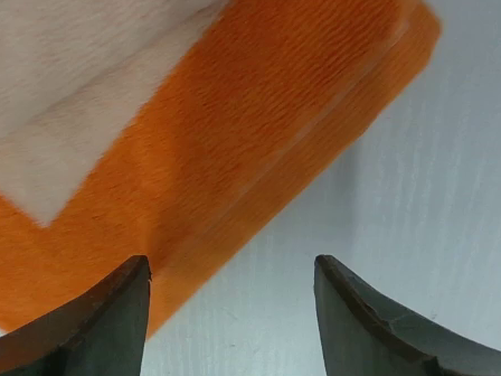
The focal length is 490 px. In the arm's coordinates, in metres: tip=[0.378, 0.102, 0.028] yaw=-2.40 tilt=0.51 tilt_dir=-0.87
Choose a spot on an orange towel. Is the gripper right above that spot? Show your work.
Orange towel: pixel (249, 95)
Going straight down, the gripper lands at: (230, 238)
Offset right in the picture ≈ 0.007 m
Offset up in the picture ≈ 0.049 m
Picture right, in the arm's axes = (cos(yaw), sin(yaw)) = (cos(-2.40), sin(-2.40)) = (-0.737, -0.675)
Picture up, in the arm's axes = (-sin(yaw), cos(yaw)) = (0.675, -0.737)
Move = offset right × picture right + offset up × picture up = 0.007 × (-0.737, -0.675) + 0.049 × (0.675, -0.737) = (0.028, -0.041) m
Goal = tip + move = (0.378, 0.102) + (0.028, -0.041) = (0.406, 0.061) m
Distance to move = √(0.028² + (-0.041)²) = 0.050 m
Lined up (within 0.02 m)? 0.050 ≥ 0.02, so no
